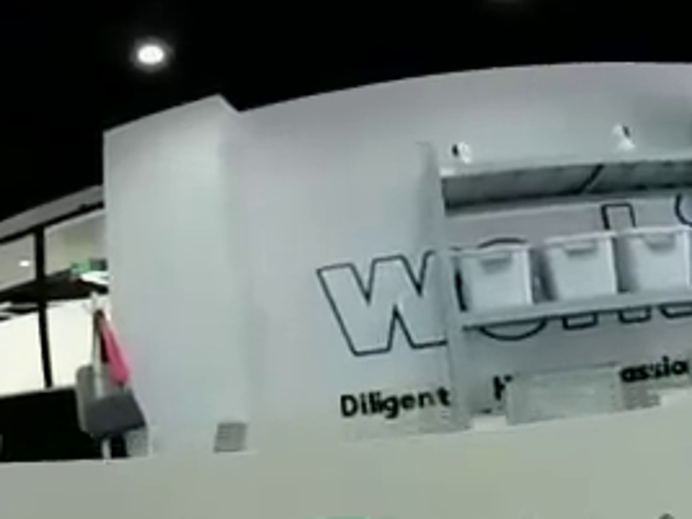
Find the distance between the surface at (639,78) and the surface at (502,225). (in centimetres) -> Around 125.1 cm.
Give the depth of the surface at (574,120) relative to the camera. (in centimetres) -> Depth: 264.7 cm.
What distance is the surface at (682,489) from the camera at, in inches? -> 5.7 in from the camera.
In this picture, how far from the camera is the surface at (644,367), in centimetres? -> The camera is 228.9 cm from the surface at (644,367).
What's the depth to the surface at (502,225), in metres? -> Depth: 2.569 m.
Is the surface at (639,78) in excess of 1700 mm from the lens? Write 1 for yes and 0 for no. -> 1
